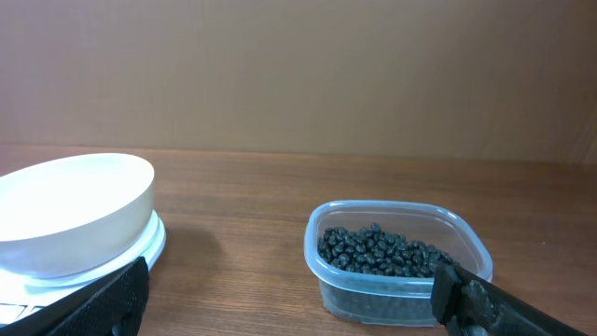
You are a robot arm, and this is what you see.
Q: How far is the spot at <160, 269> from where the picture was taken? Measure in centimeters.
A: Approximately 34.3 cm.
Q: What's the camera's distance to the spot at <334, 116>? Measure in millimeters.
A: Approximately 592 mm.
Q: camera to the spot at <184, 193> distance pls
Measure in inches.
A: Approximately 19.3 in.
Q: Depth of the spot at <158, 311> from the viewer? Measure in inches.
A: Approximately 11.6 in.
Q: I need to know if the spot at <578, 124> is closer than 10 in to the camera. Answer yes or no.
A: No.
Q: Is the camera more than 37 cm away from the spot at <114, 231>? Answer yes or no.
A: No.
